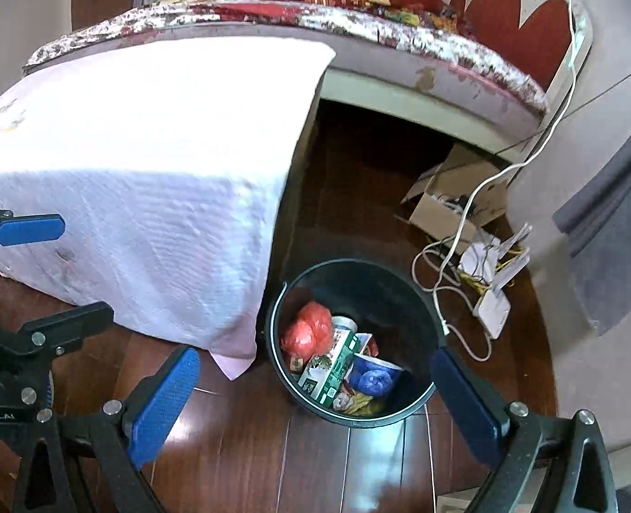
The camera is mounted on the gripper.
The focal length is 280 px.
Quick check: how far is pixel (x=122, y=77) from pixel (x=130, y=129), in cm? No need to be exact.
25 cm
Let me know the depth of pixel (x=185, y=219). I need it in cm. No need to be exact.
24 cm
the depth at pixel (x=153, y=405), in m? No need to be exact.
0.07 m
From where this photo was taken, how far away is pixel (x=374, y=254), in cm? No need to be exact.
75 cm
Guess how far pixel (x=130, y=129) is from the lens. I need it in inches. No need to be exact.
8 in
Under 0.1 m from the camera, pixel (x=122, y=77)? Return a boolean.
false
